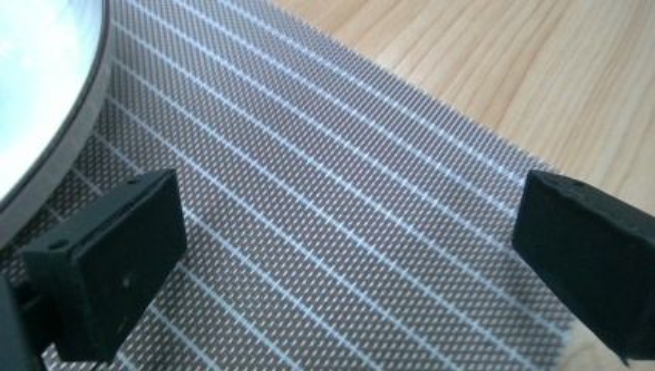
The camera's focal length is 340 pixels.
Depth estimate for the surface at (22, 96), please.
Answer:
11.3 cm
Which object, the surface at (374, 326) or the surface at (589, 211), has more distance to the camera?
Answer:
The surface at (374, 326)
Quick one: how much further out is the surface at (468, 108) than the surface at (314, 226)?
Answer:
2.2 cm
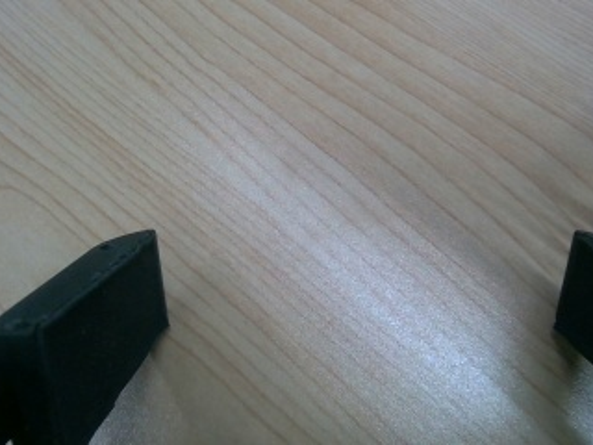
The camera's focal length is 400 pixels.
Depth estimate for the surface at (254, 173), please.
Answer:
11.5 cm
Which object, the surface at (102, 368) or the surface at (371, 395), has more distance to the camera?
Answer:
The surface at (371, 395)
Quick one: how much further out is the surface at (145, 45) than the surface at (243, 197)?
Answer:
2.9 cm
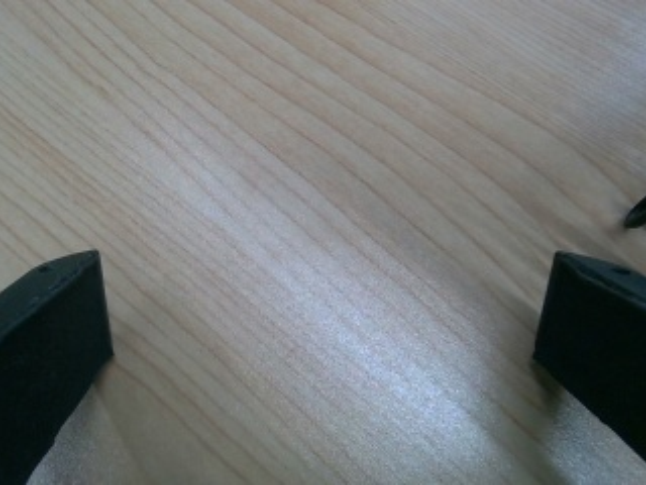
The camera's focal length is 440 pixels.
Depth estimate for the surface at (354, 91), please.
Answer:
13.0 cm
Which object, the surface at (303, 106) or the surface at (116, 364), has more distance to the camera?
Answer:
The surface at (303, 106)
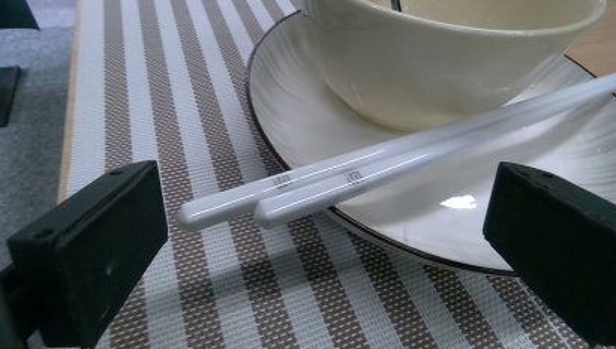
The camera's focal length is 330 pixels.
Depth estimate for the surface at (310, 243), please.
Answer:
13.0 cm
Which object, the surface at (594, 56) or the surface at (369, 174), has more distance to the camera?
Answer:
The surface at (594, 56)
